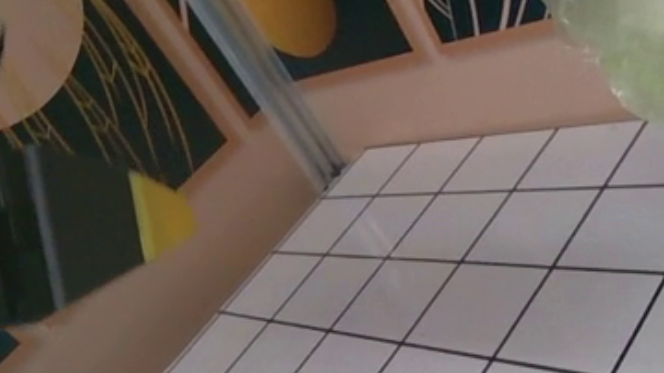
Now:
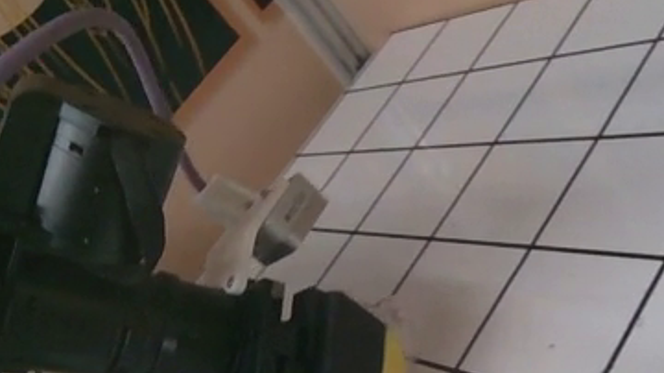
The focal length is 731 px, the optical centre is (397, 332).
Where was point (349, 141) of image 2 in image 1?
[325, 244]
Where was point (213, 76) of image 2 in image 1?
[200, 174]
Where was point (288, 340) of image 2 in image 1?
moved
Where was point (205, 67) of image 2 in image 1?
[194, 165]
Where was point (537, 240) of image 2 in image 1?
[498, 354]
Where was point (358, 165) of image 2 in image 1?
[333, 268]
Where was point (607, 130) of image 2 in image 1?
[560, 261]
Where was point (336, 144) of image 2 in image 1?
[312, 246]
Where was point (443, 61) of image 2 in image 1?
[414, 181]
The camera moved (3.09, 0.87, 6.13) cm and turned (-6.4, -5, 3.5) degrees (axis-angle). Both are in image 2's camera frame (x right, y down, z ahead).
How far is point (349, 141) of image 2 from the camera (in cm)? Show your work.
In image 1: (325, 244)
Lens distortion: small
Without the rotation = (325, 244) rotated by (6.4, 5, -3.5) degrees = (380, 163)
Disparity in x = 380 - 349 = 31 px
Pixels from centre = 380 - 397 = -17 px
Depth = (focal length · move right - pixels from centre · move ahead) / disparity = (731 · 3.09 - (-17) · 6.13) / 31 = (2258.79 - (-104.21)) / 31 = 2363 / 31 = 76.2 cm
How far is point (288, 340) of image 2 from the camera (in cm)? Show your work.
In image 1: it moved, so can't triangulate
Depth ≈ 35.8 cm
